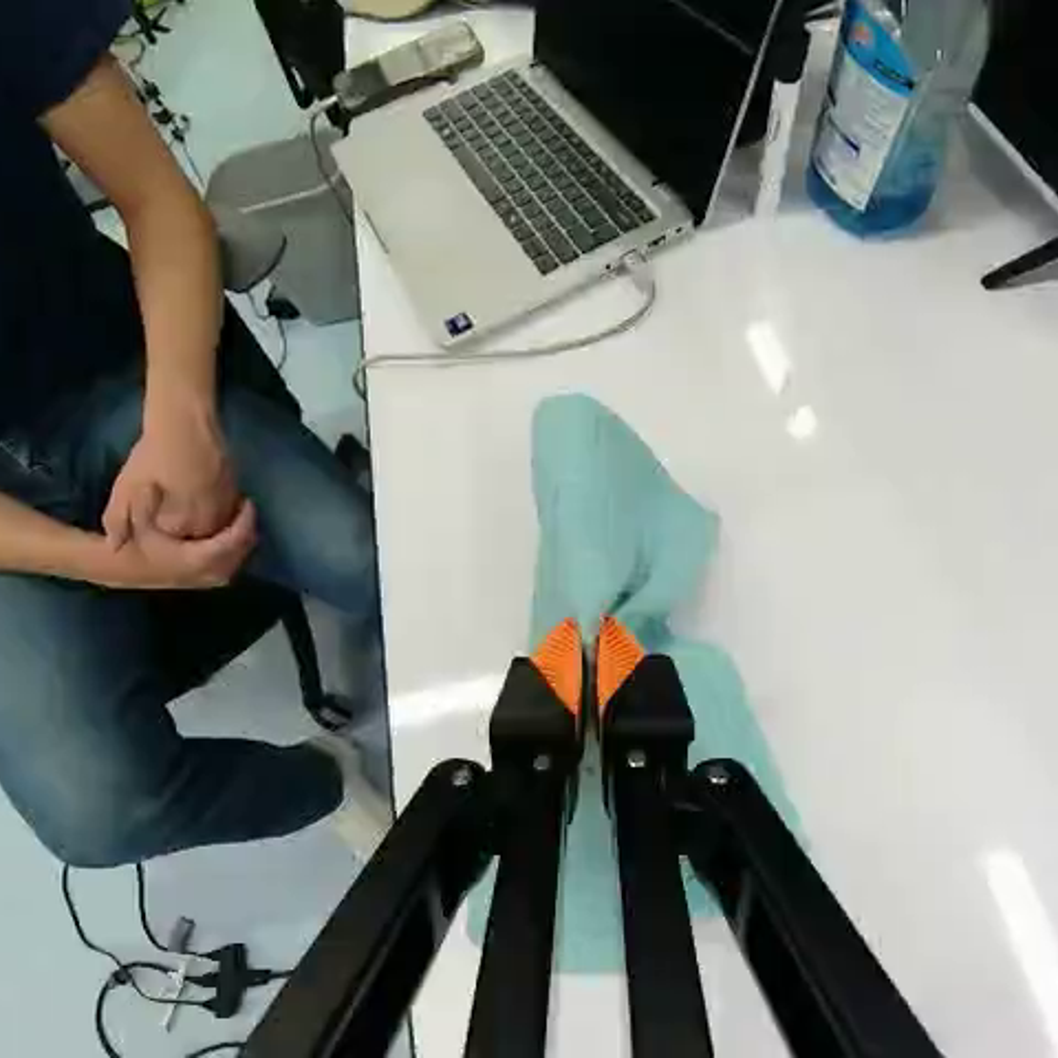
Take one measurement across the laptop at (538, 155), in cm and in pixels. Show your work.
Real span ≈ 32.0 cm
Edges: (377, 236), (765, 42)
Span in the image = √((765 - 377)² + (236 - 42)²) = 434 px
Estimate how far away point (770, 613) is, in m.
0.292
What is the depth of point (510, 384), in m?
0.380
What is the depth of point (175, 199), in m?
0.515
